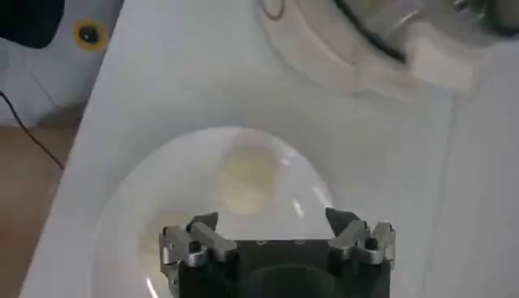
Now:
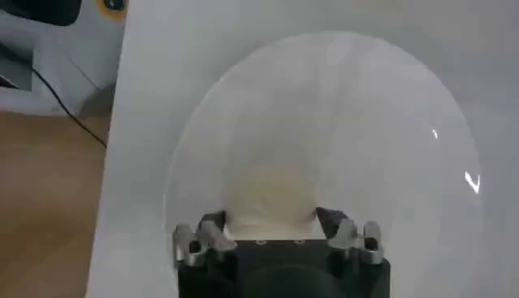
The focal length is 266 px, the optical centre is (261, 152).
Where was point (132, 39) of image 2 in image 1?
[90, 114]
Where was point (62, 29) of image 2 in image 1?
[34, 52]
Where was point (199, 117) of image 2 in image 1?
[129, 175]
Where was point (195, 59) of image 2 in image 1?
[135, 133]
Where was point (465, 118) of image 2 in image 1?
[329, 192]
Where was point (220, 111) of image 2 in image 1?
[146, 172]
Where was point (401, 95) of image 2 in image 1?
[280, 173]
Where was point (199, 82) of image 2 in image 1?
[135, 149]
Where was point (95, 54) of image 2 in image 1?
[61, 78]
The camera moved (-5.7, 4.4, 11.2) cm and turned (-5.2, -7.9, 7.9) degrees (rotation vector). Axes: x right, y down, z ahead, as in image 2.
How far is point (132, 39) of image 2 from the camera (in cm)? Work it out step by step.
In image 1: (90, 114)
Lens distortion: small
Without the rotation = (90, 114) rotated by (5.2, 7.9, -7.9) degrees = (131, 113)
Shift in y = 113 - 39 = 74 px
Pixels from centre = 113 - 152 = -39 px
Depth = (focal length * move down - pixels from centre * move ahead) / shift = (266 * 4.4 - (-39) * 11.2) / 74 = (1170.4 - (-436.8)) / 74 = 1607.2 / 74 = 21.7 cm
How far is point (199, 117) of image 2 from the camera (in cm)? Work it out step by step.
In image 1: (129, 175)
Lens distortion: small
Without the rotation = (129, 175) rotated by (5.2, 7.9, -7.9) degrees = (175, 165)
Shift in y = 165 - 117 = 48 px
Pixels from centre = 165 - 152 = 13 px
Depth = (focal length * move down - pixels from centre * move ahead) / shift = (266 * 4.4 - 13 * 11.2) / 48 = (1170.4 - 145.6) / 48 = 1024.8 / 48 = 21.3 cm
